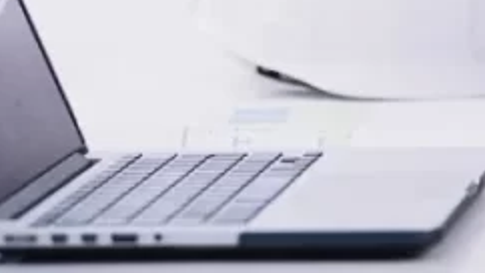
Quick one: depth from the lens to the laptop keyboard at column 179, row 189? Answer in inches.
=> About 58.2 inches.
